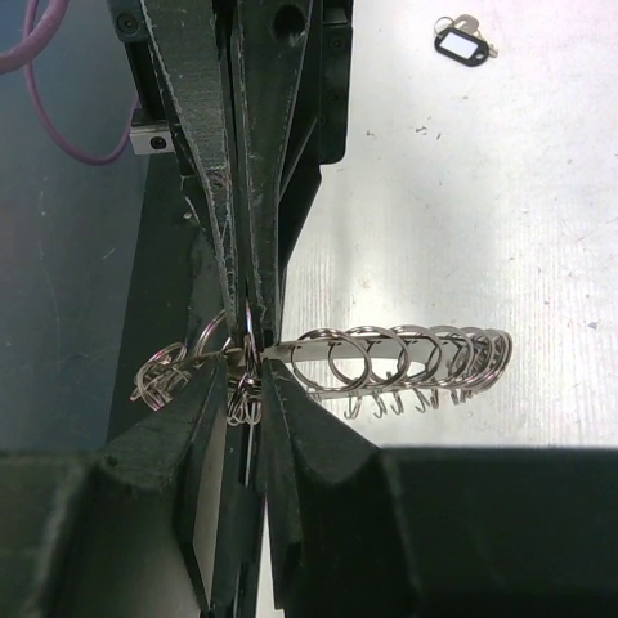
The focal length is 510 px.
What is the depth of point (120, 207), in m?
0.526
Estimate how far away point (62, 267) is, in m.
0.534
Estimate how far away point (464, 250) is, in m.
0.382
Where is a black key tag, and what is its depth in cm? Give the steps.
Position in the image: (455, 44)
Edges: (437, 34), (487, 58)
Size in pixels = sqrt((487 - 437)^2 + (58 - 34)^2) = 55 px
Actual size: about 4.9 cm
Depth = focal length * actual size / size in pixels = 510 * 4.9 / 55 = 45.4 cm
